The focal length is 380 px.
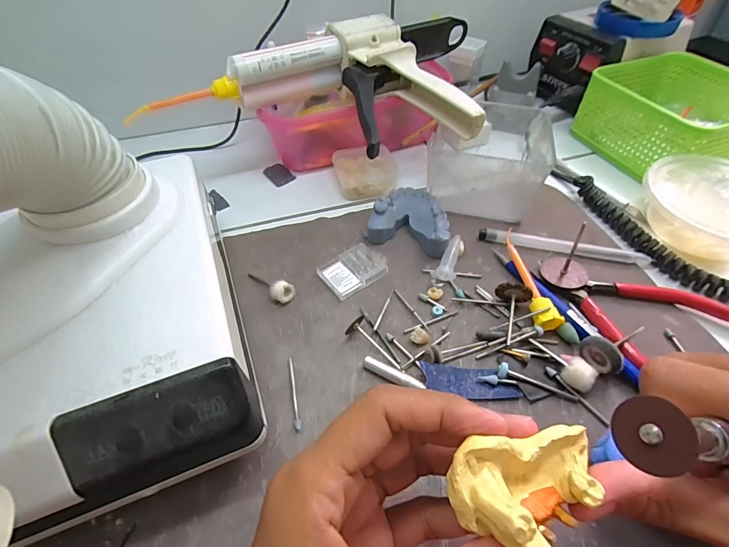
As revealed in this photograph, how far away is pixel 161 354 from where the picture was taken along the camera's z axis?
17.2cm

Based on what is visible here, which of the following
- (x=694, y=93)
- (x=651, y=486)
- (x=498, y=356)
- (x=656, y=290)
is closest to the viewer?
(x=651, y=486)

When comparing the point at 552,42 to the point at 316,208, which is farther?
the point at 552,42

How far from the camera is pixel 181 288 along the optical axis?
198 millimetres

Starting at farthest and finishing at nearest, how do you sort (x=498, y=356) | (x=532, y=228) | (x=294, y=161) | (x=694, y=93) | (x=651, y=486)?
(x=694, y=93), (x=294, y=161), (x=532, y=228), (x=498, y=356), (x=651, y=486)

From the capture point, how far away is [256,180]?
370 millimetres

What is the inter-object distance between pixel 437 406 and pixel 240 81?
0.953ft

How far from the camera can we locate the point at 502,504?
0.374 feet

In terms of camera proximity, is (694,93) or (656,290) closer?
(656,290)

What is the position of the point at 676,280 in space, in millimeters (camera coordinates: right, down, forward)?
(233, 5, 281)

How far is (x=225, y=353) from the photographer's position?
173 millimetres

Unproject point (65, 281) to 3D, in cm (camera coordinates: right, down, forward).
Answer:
(-15.3, 0.4, 19.3)

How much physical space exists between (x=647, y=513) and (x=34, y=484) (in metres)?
0.23

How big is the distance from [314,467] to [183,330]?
0.318 feet

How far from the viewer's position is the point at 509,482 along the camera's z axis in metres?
0.13

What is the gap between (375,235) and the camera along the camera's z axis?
30.2 centimetres

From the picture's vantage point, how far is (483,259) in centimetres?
29.7

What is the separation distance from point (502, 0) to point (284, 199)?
447 millimetres

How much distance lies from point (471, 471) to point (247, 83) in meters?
0.31

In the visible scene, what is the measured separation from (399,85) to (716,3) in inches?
20.72

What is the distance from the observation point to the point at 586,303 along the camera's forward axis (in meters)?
0.26

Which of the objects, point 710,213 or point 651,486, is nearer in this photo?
point 651,486

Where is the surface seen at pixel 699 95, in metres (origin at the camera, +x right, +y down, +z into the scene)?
(0.366, -0.194, 0.412)
